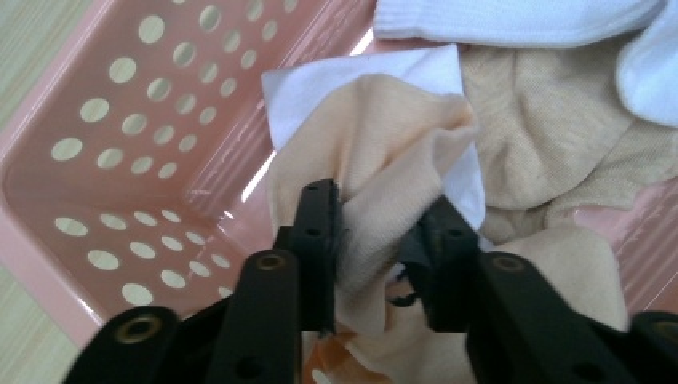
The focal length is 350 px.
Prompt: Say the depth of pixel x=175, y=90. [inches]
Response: Its depth is about 5.0 in.

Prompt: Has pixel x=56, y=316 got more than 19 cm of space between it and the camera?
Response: No

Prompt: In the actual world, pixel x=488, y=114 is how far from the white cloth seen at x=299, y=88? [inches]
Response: I'd say 3.1 in.

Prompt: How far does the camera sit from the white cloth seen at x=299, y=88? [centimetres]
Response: Around 14.8 cm.

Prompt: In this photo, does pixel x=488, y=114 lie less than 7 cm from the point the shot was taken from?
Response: No

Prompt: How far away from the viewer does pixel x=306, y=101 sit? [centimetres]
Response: It's about 14.9 cm away.

